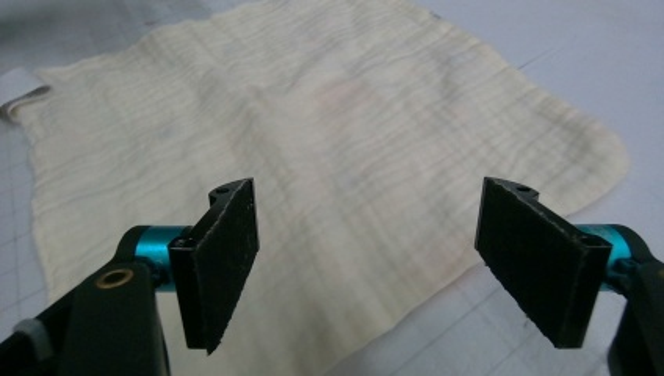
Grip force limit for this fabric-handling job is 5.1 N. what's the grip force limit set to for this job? 5.1 N
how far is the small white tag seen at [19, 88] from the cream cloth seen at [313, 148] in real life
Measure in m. 0.239
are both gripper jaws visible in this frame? Yes, one jaw shows on each side of the frame.
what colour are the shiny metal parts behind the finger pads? teal blue
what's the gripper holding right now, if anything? nothing, it's empty
